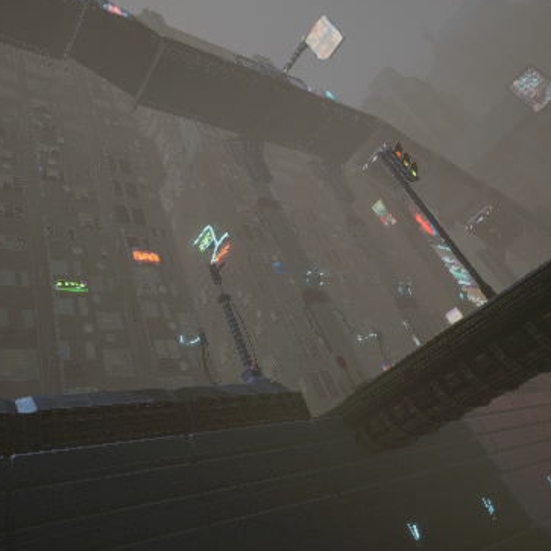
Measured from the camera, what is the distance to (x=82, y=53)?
32912 mm

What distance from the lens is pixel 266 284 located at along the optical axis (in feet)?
137

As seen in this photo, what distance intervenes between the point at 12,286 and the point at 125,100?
1141 inches

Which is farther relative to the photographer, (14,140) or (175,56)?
(14,140)

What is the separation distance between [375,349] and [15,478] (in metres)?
38.4

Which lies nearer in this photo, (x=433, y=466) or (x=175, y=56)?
(x=433, y=466)

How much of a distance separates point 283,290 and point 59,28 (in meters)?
27.3

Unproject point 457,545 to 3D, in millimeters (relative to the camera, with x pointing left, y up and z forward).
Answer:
(-7075, -10766, 22507)

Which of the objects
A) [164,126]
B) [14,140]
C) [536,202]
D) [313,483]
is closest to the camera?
[313,483]

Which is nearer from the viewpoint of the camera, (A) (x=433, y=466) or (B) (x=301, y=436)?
(B) (x=301, y=436)

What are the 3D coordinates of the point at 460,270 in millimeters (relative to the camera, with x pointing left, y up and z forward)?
(-23597, 1105, 68982)

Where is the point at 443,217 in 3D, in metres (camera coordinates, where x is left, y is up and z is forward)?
(-18.22, 6.81, 57.54)

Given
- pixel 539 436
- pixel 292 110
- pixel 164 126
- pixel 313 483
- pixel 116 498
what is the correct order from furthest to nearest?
pixel 164 126 → pixel 292 110 → pixel 539 436 → pixel 313 483 → pixel 116 498

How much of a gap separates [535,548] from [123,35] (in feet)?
122

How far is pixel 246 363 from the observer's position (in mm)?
23240

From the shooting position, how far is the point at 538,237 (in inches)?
2359

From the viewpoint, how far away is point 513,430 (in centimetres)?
3088

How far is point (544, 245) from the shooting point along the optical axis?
6050 cm

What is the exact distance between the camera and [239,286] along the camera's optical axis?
44.5m

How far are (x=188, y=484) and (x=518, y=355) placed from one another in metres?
11.6

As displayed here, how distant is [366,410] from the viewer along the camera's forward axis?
70.8 ft

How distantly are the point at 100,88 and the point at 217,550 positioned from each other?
43.6 meters

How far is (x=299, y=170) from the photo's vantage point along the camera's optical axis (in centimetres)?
6377
